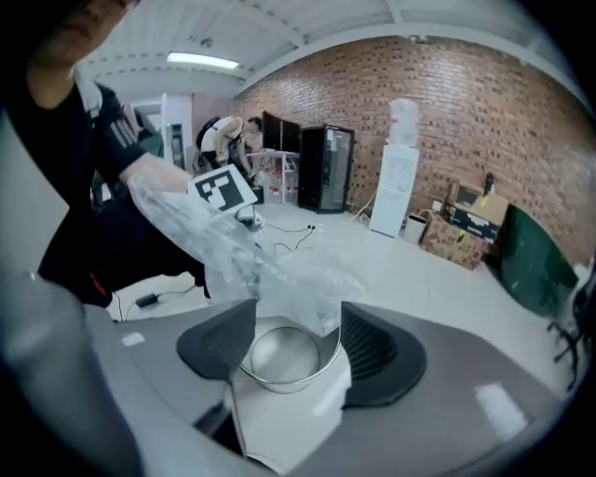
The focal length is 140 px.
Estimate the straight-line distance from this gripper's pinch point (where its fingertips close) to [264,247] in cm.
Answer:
11.7

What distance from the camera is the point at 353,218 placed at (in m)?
1.703

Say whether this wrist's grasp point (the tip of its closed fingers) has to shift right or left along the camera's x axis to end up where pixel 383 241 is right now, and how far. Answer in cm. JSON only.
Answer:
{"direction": "right", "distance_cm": 78.6}

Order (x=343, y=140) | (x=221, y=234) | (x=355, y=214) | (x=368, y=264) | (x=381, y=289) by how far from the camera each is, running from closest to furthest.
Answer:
1. (x=221, y=234)
2. (x=381, y=289)
3. (x=368, y=264)
4. (x=343, y=140)
5. (x=355, y=214)

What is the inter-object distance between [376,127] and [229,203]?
6.327ft

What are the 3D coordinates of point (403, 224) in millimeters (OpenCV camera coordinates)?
(1260, -118, 1453)

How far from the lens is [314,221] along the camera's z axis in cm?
154.5

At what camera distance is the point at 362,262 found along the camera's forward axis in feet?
2.986

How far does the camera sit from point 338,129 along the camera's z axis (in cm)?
134.7

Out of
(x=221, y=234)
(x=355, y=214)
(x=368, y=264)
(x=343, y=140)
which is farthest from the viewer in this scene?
(x=355, y=214)

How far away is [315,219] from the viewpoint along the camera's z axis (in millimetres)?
1596

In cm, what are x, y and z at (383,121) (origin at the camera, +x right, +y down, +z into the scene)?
(97.2, -129.2, 120.9)

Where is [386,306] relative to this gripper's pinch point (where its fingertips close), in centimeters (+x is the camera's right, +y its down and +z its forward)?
(44.7, 31.1, 47.9)

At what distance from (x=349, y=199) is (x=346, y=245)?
1.014 meters

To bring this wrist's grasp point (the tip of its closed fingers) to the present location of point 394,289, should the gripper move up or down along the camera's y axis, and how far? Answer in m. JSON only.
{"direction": "down", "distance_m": 0.264}

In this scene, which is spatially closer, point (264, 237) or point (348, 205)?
point (264, 237)

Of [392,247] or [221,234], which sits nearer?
[221,234]

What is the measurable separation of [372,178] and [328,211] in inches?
27.97

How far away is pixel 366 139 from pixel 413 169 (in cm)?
79.4

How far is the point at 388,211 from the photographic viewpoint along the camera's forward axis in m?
1.201

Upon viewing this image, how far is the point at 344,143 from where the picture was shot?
1451 millimetres

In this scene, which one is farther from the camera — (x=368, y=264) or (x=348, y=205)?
(x=348, y=205)

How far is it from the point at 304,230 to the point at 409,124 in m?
1.381

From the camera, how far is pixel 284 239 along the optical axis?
3.766 ft

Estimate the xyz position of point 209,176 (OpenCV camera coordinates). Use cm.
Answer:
(-11.6, -7.5, 15.8)

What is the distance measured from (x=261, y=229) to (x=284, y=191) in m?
1.898

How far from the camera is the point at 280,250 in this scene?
1.004 m
